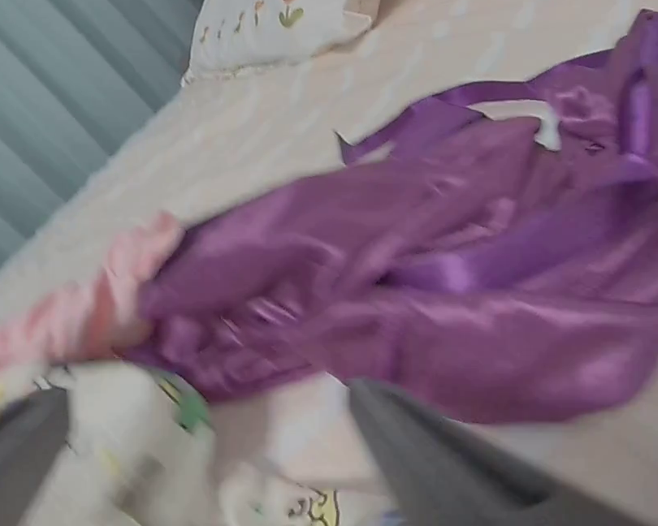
Compare the depth of point (x=319, y=511) and point (x=434, y=147). Which is farther? Format: JSON
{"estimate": "point (x=434, y=147)"}
Compare the depth of point (x=399, y=81) and point (x=248, y=451). Which is farther? Format: JSON
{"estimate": "point (x=399, y=81)"}
Compare the depth of point (x=482, y=412) and point (x=169, y=76). Which is farther? Format: JSON
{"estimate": "point (x=169, y=76)"}
Tell me how far into the scene point (x=274, y=271) sits, measured from the camera. (in centimeters) Format: JSON
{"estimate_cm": 17.8}
Determine the distance from point (x=274, y=271) to point (x=399, y=81). (in centimeters) Format: JSON
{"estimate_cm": 23.9}
Next, the distance between point (x=169, y=76) and point (x=482, y=412). (in centimeters) Format: JSON
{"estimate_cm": 138.9}
